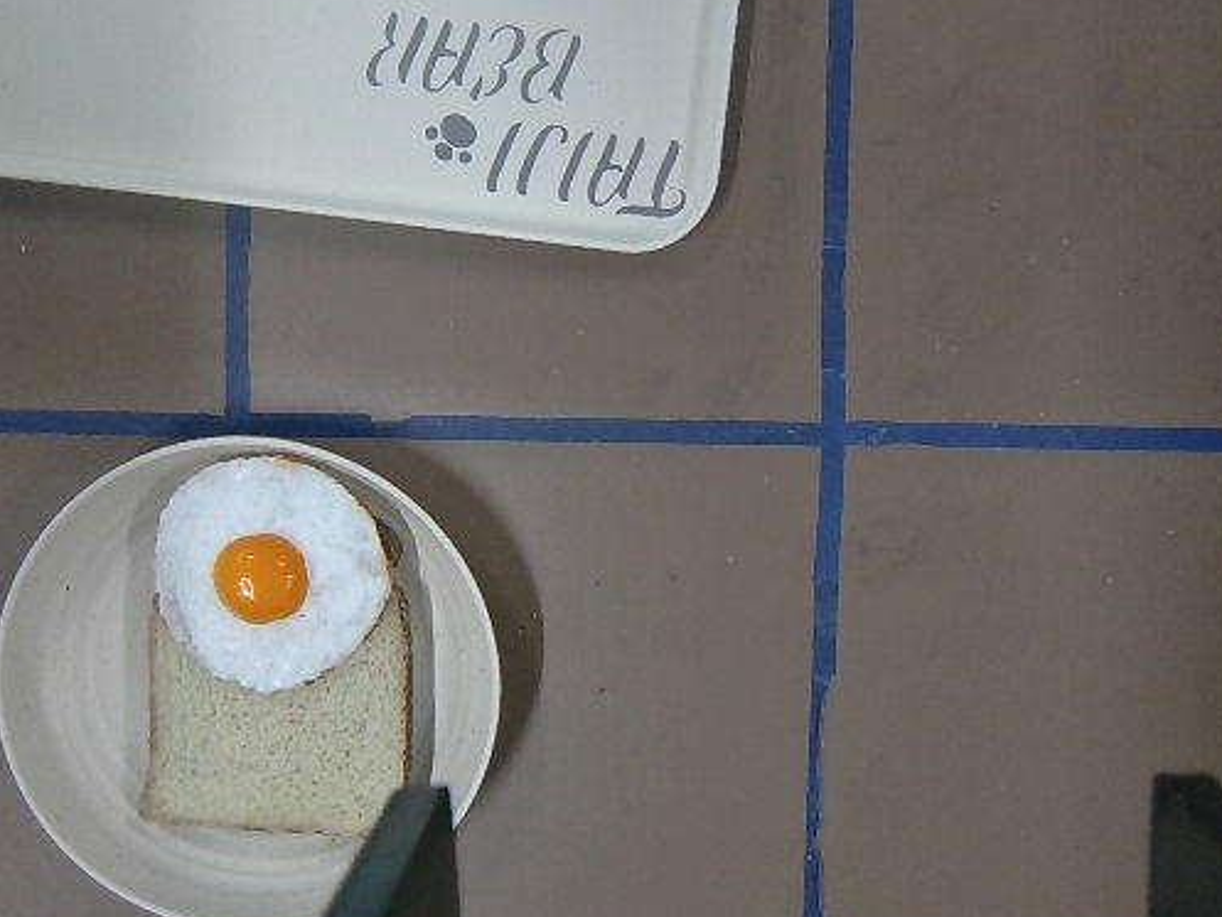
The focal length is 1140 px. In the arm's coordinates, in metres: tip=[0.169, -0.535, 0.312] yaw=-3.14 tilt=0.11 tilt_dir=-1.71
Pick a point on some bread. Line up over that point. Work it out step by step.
Bread: at (315, 755)
Going straight down, the gripper lands at: (730, 533)
Offset right in the picture ≈ -0.169 m
Offset up in the picture ≈ -0.085 m
Picture right, in the arm's axes = (cos(yaw), sin(yaw)) = (cos(-3.14), sin(-3.14)) = (-1.000, -0.002)
Picture up, in the arm's axes = (-sin(yaw), cos(yaw)) = (0.002, -1.000)
Move = offset right * picture right + offset up * picture up = -0.169 * (-1.000, -0.002) + (-0.085) * (0.002, -1.000) = (0.169, 0.085) m
Target = tip + move = (0.169, -0.535) + (0.169, 0.085) = (0.338, -0.450) m
Length of the move = sqrt(0.169^2 + 0.085^2) = 0.189 m
Already lined up (within 0.02 m)? 0.189 >= 0.02, so no
